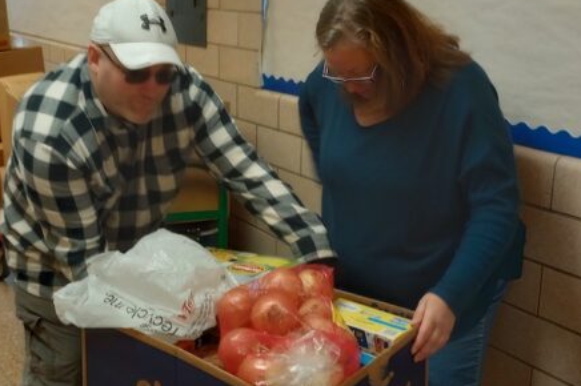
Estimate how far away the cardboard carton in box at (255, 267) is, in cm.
167.6
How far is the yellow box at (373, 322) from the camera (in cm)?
135.2
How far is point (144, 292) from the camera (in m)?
1.376
